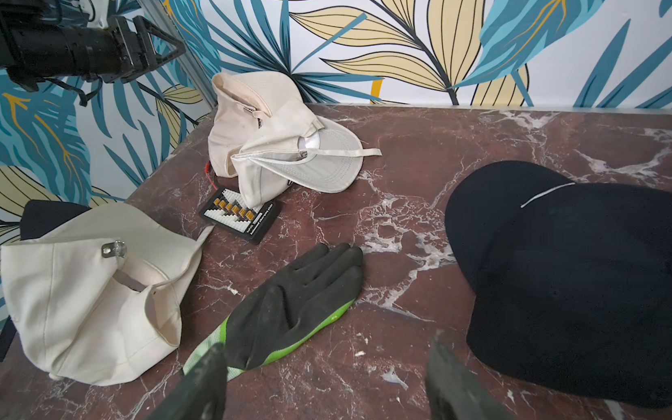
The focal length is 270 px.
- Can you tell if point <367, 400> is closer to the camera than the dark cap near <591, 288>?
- No
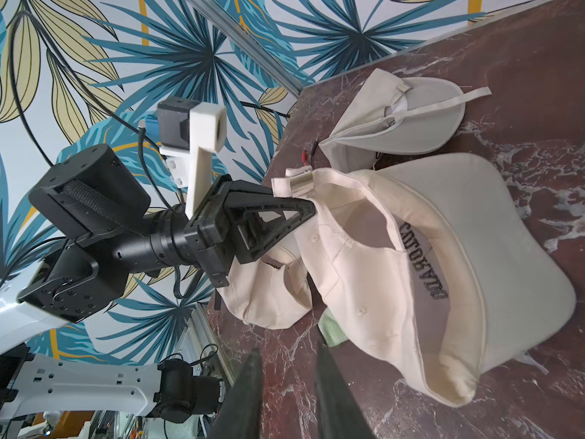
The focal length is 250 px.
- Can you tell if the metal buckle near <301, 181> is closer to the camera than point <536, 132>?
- Yes
